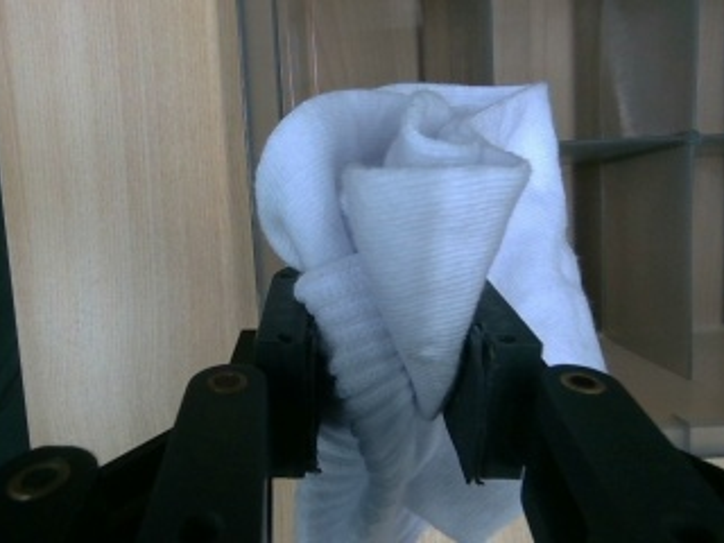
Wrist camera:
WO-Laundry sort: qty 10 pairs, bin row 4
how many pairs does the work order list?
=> The work order lists 10 pairs.
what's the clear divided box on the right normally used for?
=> sorting and storing small items
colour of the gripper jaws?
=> black
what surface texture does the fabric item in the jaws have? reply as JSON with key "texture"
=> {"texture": "ribbed"}
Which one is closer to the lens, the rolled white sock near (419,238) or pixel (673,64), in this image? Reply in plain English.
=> The rolled white sock near (419,238) is nearer.
